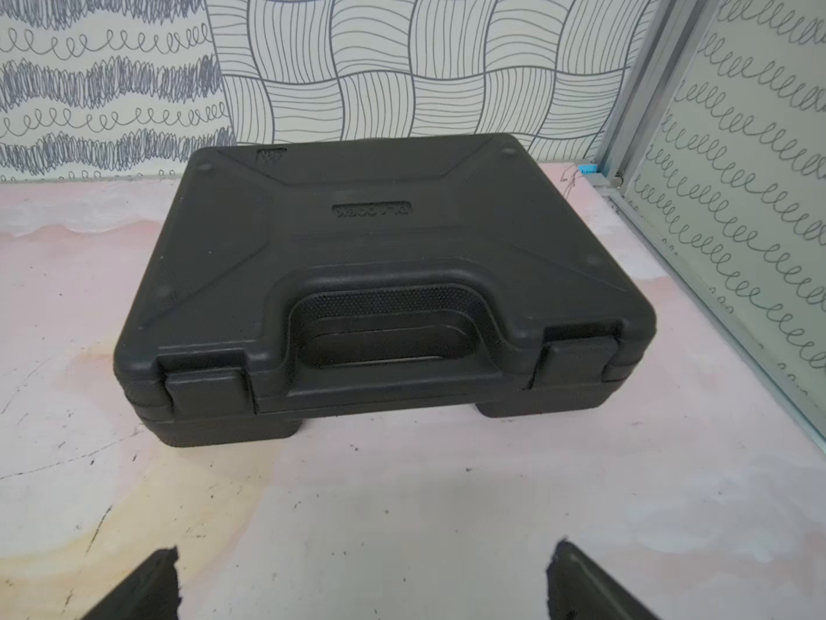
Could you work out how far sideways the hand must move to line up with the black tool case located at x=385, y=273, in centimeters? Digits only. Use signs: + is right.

1.1

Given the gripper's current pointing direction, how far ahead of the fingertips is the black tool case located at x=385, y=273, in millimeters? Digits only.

117

